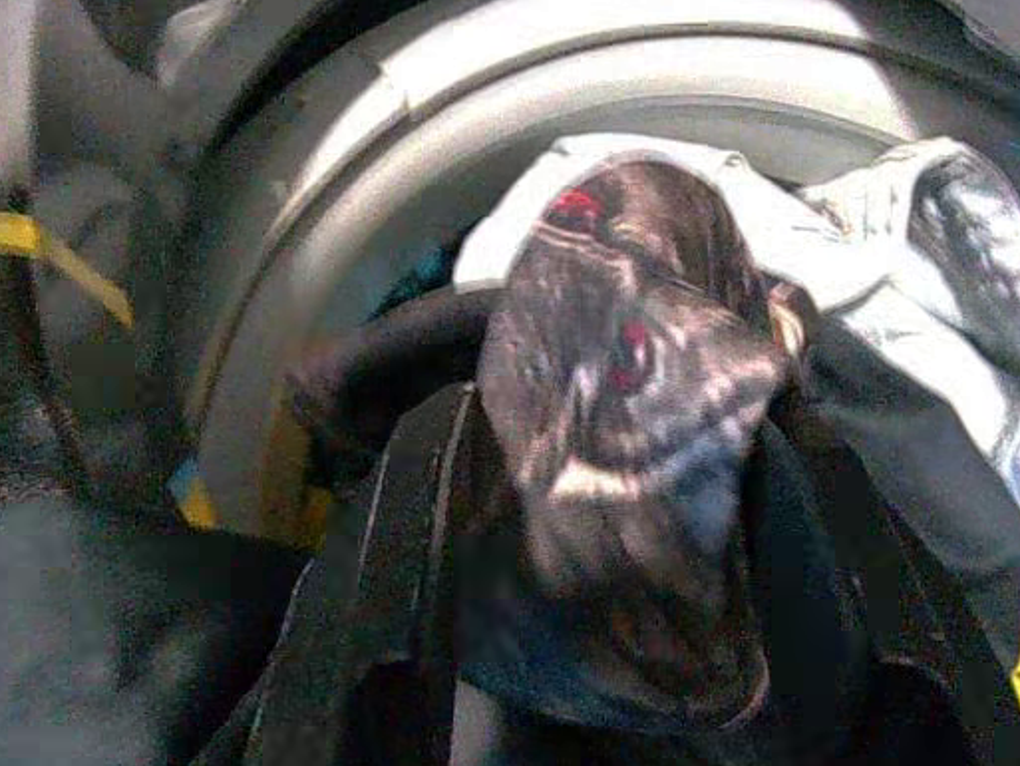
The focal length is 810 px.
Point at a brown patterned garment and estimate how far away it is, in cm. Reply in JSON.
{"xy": [633, 367], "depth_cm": 9.3}
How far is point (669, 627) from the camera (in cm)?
9.5
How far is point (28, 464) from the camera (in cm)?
16.4
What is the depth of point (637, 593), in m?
0.094
